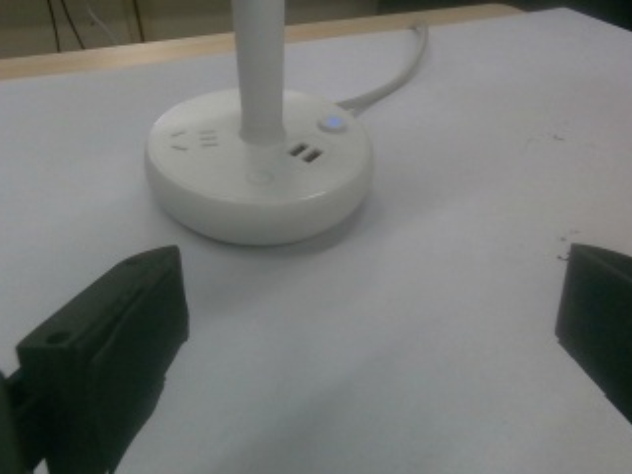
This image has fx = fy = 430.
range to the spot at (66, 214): 21.4 centimetres
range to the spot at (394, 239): 21.6 centimetres
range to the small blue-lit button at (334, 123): 23.5 centimetres
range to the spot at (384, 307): 18.5 centimetres
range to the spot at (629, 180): 27.2 centimetres
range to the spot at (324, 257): 20.4 centimetres
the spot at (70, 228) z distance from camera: 20.7 centimetres
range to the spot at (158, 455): 13.6 centimetres
